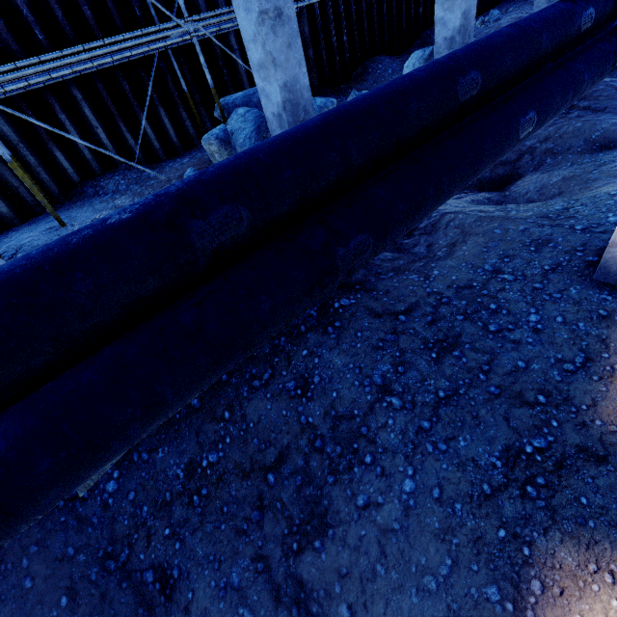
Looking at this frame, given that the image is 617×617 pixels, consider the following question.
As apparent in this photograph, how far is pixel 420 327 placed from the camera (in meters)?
3.07

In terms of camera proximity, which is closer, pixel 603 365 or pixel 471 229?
pixel 603 365

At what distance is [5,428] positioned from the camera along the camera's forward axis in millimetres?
1790

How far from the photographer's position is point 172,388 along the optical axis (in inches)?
82.4

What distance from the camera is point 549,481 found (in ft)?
6.99

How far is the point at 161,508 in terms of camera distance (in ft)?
9.46

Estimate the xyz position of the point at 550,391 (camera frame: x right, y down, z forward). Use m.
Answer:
(1.94, 0.67, 2.46)

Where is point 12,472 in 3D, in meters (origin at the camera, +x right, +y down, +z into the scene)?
(-1.65, 0.91, 1.72)

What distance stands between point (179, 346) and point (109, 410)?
55 centimetres

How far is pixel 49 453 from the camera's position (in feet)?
5.86

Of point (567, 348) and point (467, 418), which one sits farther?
point (567, 348)

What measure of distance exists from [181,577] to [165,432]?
4.00 ft

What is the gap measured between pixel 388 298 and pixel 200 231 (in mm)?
2098

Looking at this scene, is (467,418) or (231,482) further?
(231,482)

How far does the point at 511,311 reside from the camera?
3012mm

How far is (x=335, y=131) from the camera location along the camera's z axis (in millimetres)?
2629

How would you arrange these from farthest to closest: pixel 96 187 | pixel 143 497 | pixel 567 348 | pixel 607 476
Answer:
pixel 96 187, pixel 143 497, pixel 567 348, pixel 607 476

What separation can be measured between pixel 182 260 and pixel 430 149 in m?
2.84

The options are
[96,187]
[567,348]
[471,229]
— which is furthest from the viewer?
[96,187]

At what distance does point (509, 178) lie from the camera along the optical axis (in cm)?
718

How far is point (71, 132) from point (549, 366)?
366 inches

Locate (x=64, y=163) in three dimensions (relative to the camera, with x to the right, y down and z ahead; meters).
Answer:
(-5.38, -3.20, 6.80)

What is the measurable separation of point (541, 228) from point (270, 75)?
4.38m
